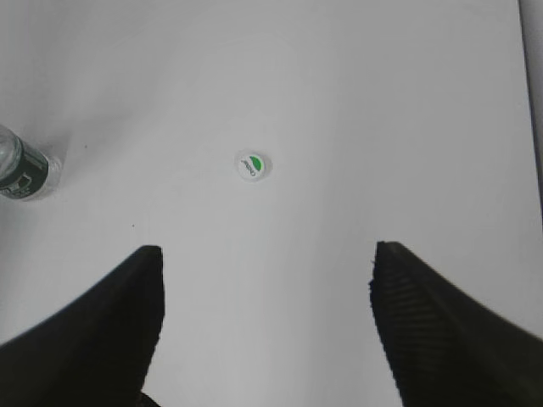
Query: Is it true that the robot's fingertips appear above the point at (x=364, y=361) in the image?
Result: Yes
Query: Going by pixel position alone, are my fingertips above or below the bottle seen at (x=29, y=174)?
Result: Below
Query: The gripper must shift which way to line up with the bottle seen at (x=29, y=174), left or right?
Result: Left
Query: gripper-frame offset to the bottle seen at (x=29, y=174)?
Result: Left by 23.9 centimetres, then down by 9.0 centimetres, then forward by 30.1 centimetres
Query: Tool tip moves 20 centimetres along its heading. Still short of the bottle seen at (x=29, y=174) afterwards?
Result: Yes
